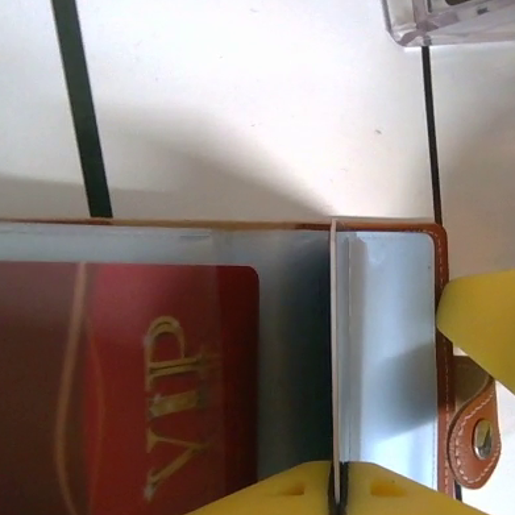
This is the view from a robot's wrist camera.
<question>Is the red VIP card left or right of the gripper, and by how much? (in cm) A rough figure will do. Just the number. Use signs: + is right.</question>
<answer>-4</answer>
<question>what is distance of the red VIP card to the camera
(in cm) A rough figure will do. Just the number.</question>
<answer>8</answer>
